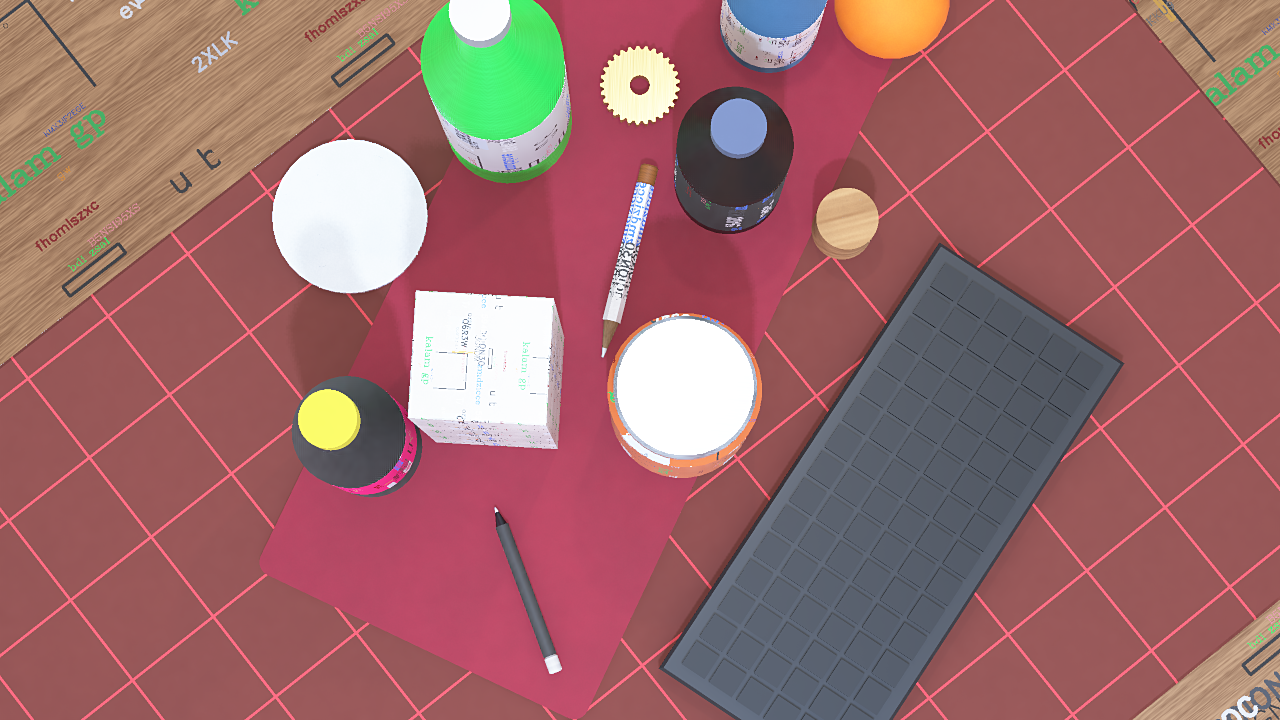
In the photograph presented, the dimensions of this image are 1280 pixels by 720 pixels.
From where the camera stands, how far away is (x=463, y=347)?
1.436 meters

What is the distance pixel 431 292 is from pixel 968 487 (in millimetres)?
367

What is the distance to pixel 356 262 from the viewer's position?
1.642m

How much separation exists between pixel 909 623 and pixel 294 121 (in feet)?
3.530

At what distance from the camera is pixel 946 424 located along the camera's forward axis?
1.622 m

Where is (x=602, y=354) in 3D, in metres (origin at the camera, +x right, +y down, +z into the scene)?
(-0.022, -0.003, 1.634)

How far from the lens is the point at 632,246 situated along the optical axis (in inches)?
64.42

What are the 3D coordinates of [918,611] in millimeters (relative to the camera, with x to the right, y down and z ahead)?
(162, 147, 1611)

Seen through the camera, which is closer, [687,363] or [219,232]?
[687,363]

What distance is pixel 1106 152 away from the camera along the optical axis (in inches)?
65.11

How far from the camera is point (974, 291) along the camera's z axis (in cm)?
162.9

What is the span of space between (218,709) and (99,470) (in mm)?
158

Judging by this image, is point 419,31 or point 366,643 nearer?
point 366,643

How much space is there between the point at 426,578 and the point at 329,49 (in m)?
0.989

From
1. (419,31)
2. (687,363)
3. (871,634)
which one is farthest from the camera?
(419,31)

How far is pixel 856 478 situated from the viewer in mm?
1619

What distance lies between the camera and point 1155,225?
165.0 centimetres
